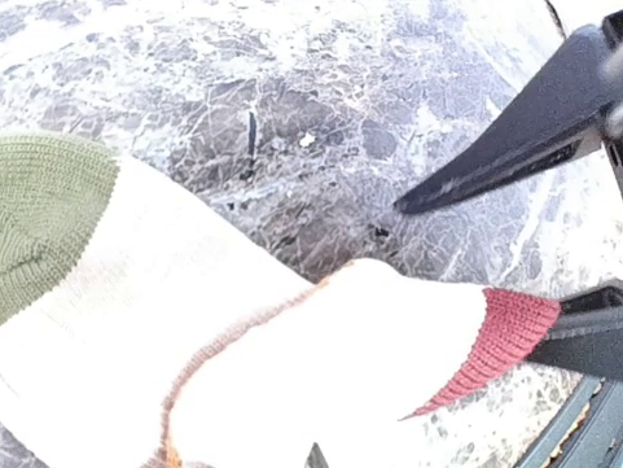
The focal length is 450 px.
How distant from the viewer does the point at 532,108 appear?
0.096 metres

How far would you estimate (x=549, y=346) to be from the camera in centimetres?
10.2

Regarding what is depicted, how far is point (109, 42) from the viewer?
13.1 centimetres

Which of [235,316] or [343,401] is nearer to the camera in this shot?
[343,401]

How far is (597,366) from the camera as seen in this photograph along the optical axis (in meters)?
0.092

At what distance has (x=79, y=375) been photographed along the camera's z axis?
0.088 m

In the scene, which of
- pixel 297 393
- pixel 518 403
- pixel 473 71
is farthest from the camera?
pixel 473 71

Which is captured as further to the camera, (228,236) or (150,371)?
(228,236)

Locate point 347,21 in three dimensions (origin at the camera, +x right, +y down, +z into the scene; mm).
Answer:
(18, -95, 185)

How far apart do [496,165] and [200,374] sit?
87mm

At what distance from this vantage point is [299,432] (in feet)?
0.257

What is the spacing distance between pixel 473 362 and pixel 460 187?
4.9cm

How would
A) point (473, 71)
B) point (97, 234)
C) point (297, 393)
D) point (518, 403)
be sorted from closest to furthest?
point (297, 393) → point (97, 234) → point (518, 403) → point (473, 71)

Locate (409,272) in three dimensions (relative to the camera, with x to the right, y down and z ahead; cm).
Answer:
(3.3, 1.3, 14.5)

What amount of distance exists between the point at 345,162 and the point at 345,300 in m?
0.065

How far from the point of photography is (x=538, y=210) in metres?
0.191

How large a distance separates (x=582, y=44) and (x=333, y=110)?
9.2 centimetres

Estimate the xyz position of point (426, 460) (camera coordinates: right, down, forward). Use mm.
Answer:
(37, 70, 122)

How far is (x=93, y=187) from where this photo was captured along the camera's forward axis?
0.105 metres

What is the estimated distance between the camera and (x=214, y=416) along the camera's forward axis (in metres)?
0.078

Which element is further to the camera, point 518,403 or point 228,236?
point 518,403

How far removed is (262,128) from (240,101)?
0.041ft

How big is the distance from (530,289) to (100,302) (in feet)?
0.520
